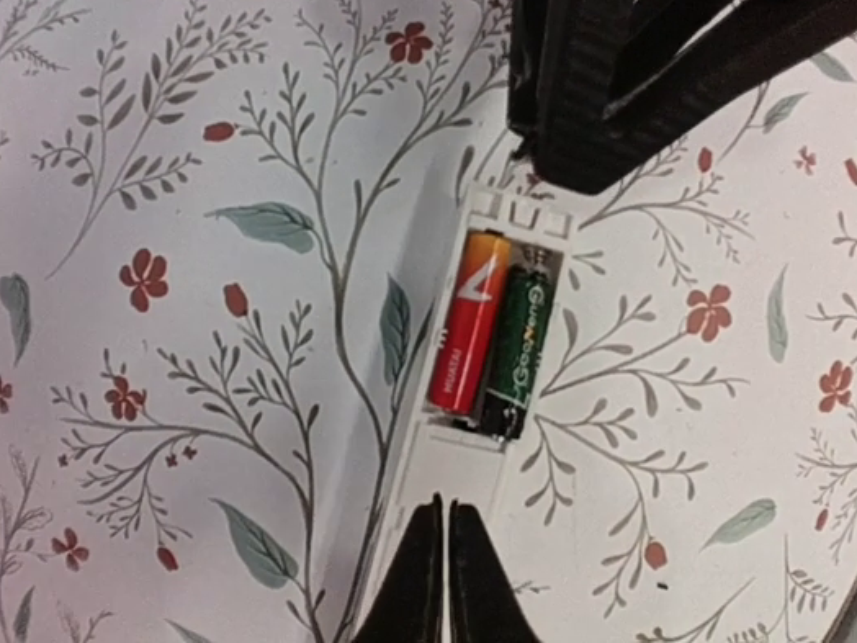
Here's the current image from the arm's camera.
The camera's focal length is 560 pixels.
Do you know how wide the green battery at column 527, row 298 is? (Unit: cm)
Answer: 1.1cm
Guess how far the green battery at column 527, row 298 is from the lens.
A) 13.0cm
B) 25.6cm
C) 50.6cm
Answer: A
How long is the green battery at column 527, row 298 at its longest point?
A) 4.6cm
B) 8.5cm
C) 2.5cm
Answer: A
